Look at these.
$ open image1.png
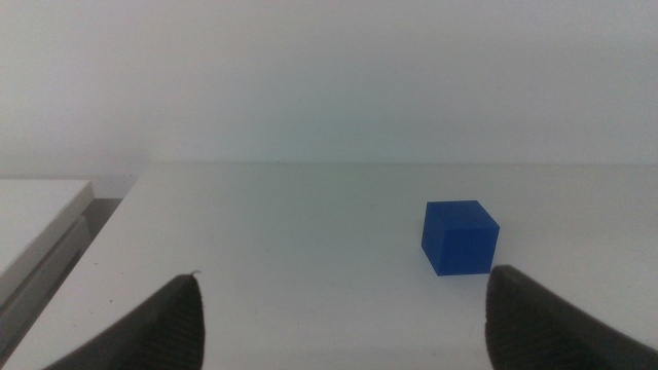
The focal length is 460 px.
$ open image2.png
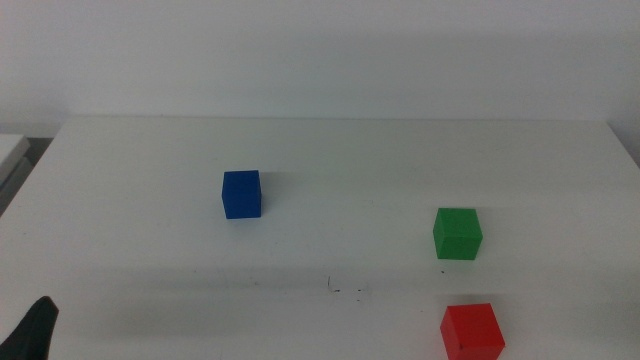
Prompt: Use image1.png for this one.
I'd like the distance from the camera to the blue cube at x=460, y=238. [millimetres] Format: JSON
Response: {"estimate_mm": 413}

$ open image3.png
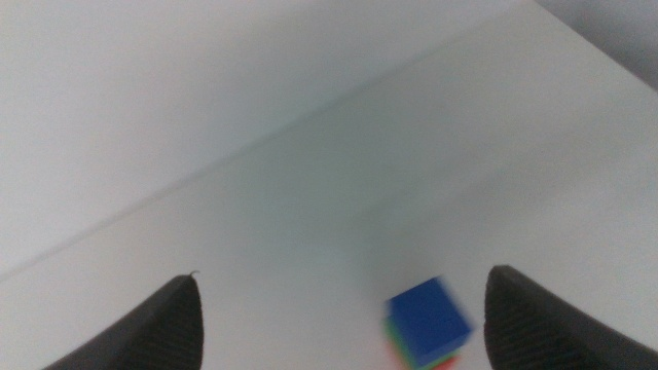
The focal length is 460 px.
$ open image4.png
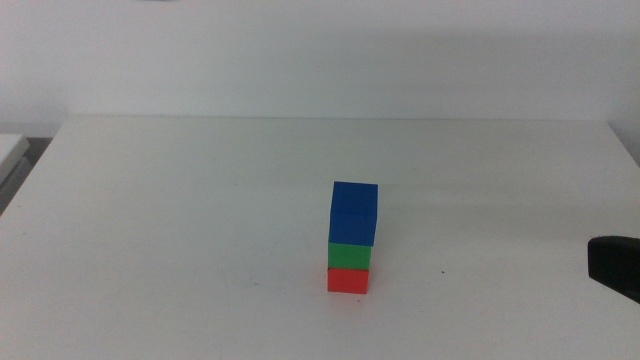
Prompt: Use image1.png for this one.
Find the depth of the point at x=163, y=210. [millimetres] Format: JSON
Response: {"estimate_mm": 524}

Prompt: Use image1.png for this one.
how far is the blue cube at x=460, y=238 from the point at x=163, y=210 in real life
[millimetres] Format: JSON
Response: {"estimate_mm": 321}

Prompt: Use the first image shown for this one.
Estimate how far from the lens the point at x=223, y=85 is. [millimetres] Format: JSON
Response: {"estimate_mm": 593}

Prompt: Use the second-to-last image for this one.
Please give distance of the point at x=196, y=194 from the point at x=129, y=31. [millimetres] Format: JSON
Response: {"estimate_mm": 243}

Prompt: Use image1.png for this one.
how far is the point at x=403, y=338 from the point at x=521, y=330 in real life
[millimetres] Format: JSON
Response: {"estimate_mm": 280}

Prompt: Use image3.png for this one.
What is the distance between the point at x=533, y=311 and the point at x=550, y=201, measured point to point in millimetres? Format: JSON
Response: {"estimate_mm": 525}

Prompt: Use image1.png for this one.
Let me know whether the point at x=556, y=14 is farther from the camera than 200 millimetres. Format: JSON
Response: {"estimate": true}

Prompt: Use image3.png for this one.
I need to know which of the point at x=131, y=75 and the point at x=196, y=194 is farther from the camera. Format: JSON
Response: {"estimate": "point at x=196, y=194"}

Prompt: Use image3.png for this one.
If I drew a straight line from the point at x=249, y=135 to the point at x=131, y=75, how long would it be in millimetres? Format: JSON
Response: {"estimate_mm": 192}

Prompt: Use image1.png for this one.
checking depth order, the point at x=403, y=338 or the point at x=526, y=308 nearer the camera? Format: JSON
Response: {"estimate": "point at x=526, y=308"}

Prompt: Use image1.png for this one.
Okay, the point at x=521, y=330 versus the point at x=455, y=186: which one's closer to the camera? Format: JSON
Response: {"estimate": "point at x=521, y=330"}

